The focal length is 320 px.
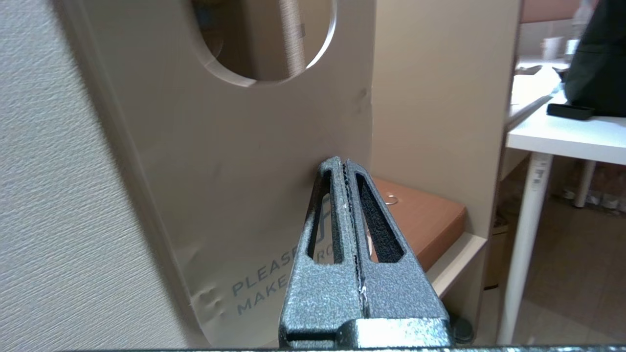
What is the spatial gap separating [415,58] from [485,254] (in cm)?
55.4

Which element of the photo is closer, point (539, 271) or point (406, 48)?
point (406, 48)

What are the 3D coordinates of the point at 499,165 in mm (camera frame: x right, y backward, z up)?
(425, -748, 42)

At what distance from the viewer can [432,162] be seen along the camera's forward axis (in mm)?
861

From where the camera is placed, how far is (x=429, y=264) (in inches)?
29.67

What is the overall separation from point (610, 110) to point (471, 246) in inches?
17.10

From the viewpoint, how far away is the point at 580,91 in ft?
2.445

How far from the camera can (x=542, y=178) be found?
0.717m

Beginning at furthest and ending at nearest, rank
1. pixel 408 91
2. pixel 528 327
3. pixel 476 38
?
pixel 528 327 → pixel 408 91 → pixel 476 38

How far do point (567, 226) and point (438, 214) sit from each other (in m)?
1.115

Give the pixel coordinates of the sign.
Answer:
[235, 161]

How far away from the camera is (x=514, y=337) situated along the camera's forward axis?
1.051m

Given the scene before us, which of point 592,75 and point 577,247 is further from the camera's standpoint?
point 577,247

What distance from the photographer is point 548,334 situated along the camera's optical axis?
3.468ft

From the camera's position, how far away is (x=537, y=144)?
677mm

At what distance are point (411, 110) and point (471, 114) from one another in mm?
153

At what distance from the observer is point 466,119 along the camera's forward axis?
751 mm

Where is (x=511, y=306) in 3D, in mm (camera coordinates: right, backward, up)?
(541, -894, -341)
